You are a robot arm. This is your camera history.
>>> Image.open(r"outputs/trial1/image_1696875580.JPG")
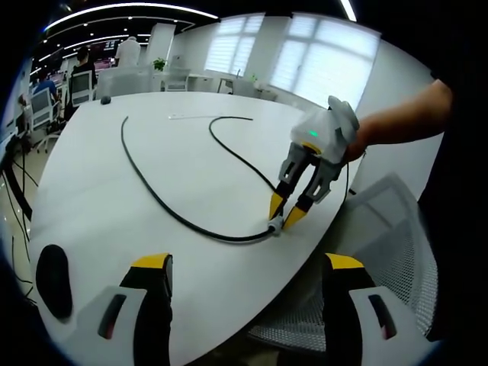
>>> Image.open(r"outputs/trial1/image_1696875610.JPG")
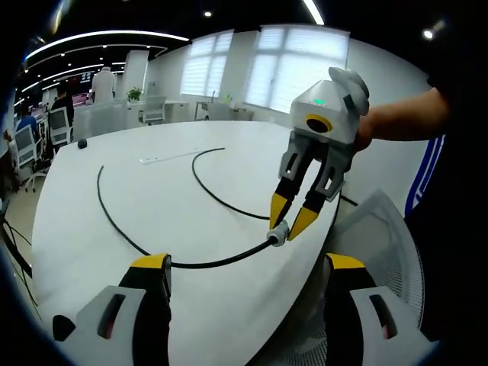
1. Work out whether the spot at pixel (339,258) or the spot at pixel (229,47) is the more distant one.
The spot at pixel (229,47)
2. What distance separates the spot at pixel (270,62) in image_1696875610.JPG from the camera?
Approximately 2.428 m
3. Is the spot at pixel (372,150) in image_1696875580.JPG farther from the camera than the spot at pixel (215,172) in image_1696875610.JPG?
Yes
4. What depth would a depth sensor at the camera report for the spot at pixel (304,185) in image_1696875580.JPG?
Approximately 0.400 m
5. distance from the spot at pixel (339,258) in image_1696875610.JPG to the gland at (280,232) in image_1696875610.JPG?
Approximately 0.095 m
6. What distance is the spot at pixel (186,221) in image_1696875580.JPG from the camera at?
Approximately 0.218 m
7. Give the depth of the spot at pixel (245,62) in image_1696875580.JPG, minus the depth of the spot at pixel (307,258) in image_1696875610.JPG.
2.761 m
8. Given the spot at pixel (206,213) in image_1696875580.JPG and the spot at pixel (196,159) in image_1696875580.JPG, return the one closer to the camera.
The spot at pixel (206,213) in image_1696875580.JPG
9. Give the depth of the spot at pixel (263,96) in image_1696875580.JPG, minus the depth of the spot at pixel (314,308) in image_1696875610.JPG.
2.504 m
